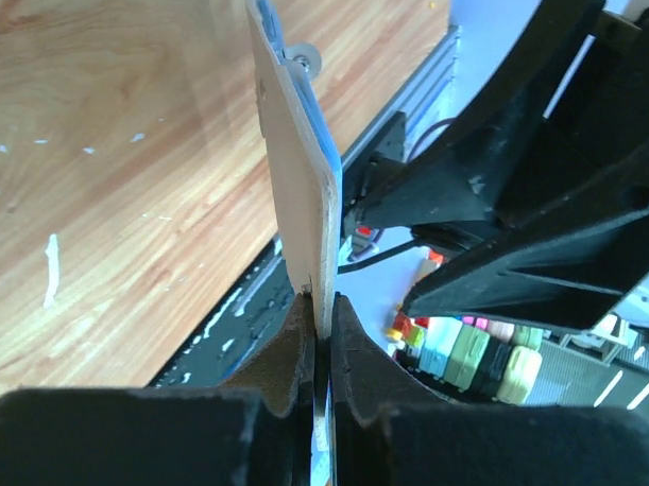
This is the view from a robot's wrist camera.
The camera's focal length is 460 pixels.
From where this photo was taken, how far away is the spot at pixel (434, 456)? Use cm. Tell me briefly.
Answer:
It's about 3.1 centimeters away.
From where this photo was taken, how far away is the spot at pixel (284, 395)? Use cm. Tell me briefly.
Answer:
It's about 7.1 centimeters away.
From where this photo was taken, how far away is the spot at pixel (518, 457)? Use cm. Tell me briefly.
Answer:
It's about 3.1 centimeters away.
From where this photo was taken, how far away is the spot at pixel (26, 195)? Use cm. Tell me briefly.
Answer:
It's about 17.8 centimeters away.
From where this photo was taken, how far away is the spot at pixel (113, 30)? Use cm. Tell me briefly.
Answer:
It's about 18.9 centimeters away.
From where this photo was taken, how far away is the spot at pixel (618, 122)? Use cm. Tell me briefly.
Answer:
It's about 16.7 centimeters away.
